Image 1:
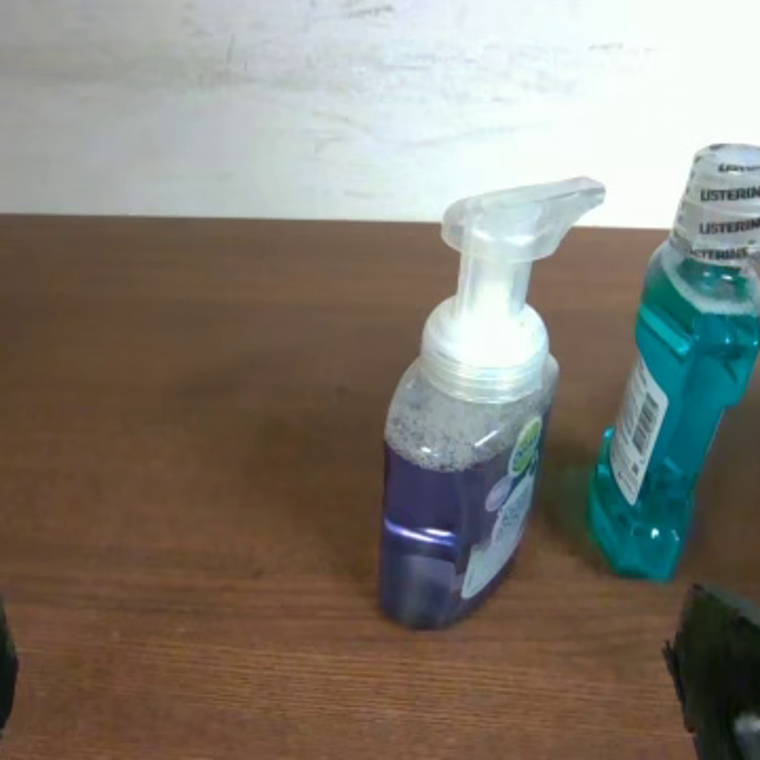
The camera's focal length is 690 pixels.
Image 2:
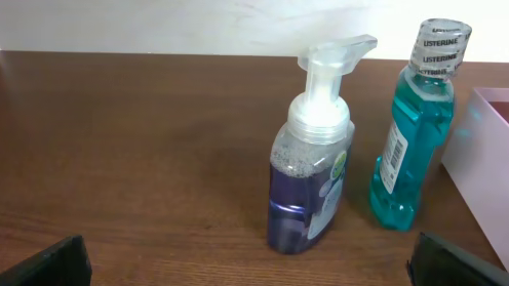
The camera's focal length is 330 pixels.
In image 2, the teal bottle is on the right.
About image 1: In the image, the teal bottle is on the right.
